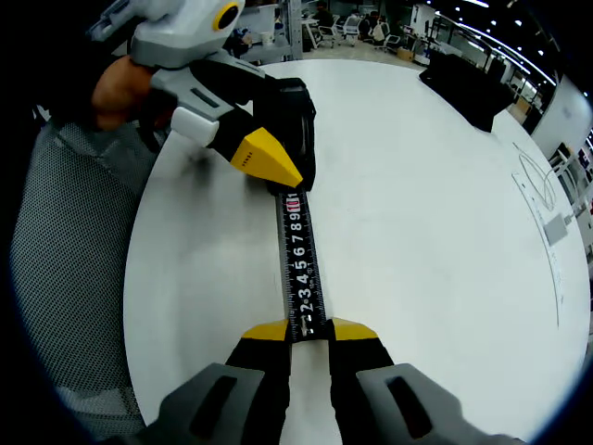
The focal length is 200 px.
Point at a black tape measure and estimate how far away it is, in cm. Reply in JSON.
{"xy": [303, 294], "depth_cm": 12.1}
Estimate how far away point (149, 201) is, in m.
0.182
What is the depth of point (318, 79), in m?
0.298
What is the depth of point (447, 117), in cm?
24.7
